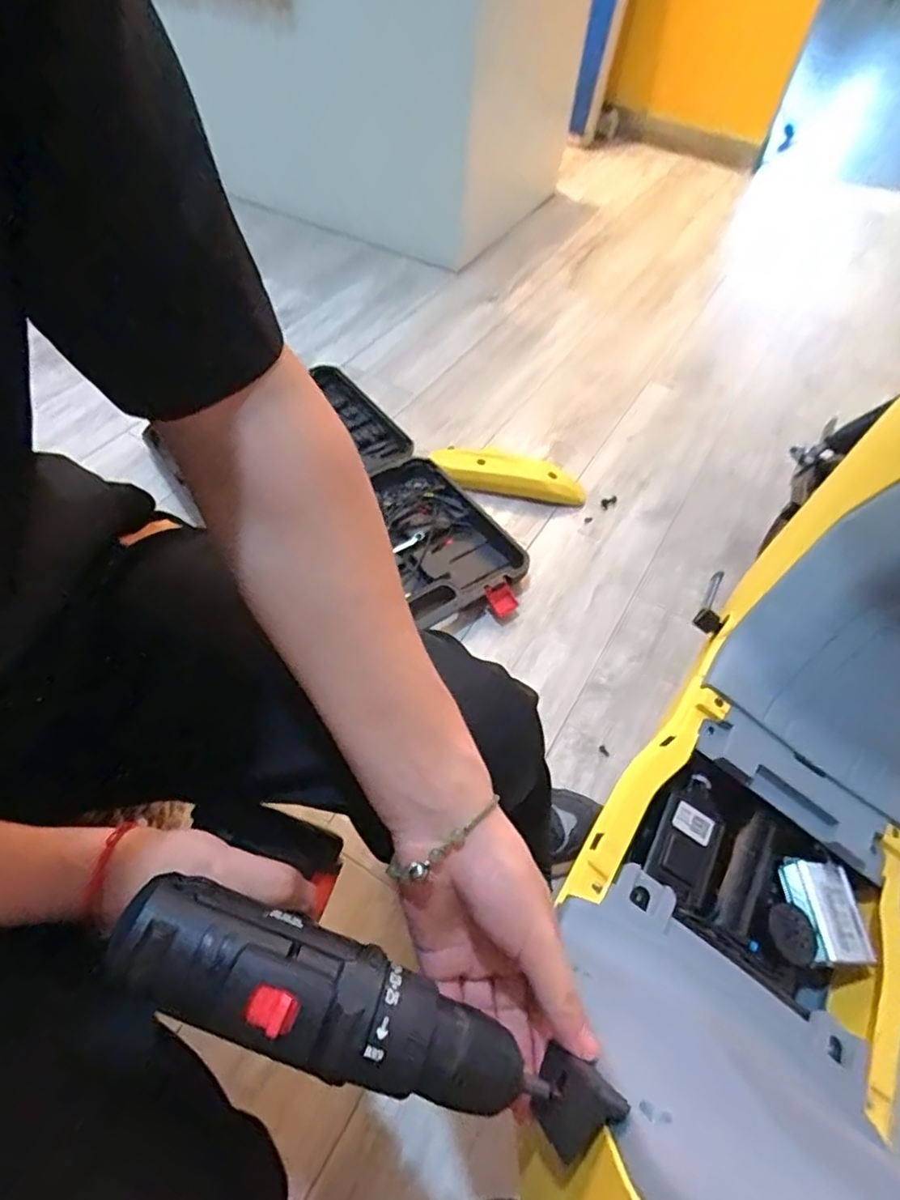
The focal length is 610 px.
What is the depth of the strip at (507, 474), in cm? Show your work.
Opposite edges: (430, 459), (582, 486)
True size ≈ 28.3 cm
Size in the image = √((582 − 430)² + (486 − 459)²) = 154 px
Distance from the camera = focal length × true size / size in the image = 610 × 28.3 / 154 = 112.1 cm
